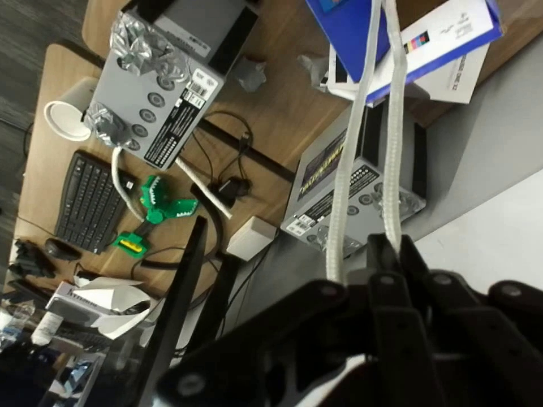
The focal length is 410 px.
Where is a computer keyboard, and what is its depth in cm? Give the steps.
Position in the image: (91, 202)
Edge pixels: (63, 193), (122, 214)
Apparent size = sqrt((122 - 63)^2 + (214 - 193)^2) = 63 px
True size ≈ 16.5 cm
Depth = focal length * true size / apparent size = 410 * 16.5 / 63 = 107.4 cm
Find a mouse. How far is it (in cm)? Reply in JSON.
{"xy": [58, 249], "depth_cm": 136.2}
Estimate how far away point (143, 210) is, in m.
1.14
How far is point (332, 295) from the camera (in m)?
0.12
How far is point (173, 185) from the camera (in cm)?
104.6
